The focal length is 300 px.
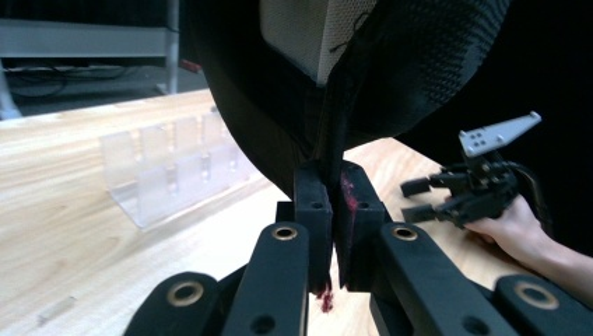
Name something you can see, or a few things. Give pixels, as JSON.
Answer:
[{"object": "fabric", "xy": [392, 70]}]

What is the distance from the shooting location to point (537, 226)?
1.215 ft

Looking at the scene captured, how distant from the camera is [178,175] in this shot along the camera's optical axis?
0.295 metres

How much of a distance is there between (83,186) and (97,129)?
0.372 feet

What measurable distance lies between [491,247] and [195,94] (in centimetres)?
52.8

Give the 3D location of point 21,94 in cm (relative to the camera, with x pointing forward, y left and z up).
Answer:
(142.3, 129.9, 34.8)

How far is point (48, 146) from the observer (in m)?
0.348

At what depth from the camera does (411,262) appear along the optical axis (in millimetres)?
62

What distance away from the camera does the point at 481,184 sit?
1.238ft

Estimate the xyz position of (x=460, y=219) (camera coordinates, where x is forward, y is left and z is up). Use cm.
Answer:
(36.4, -19.8, -6.1)

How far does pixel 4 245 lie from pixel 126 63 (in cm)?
197.2

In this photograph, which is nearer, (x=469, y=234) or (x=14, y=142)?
(x=14, y=142)

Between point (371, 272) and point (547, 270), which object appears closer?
point (371, 272)

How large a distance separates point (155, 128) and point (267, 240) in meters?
0.298

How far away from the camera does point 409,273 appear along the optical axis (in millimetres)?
59

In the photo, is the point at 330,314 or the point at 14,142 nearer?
the point at 330,314

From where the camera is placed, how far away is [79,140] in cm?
37.0

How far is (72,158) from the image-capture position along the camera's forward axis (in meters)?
0.342
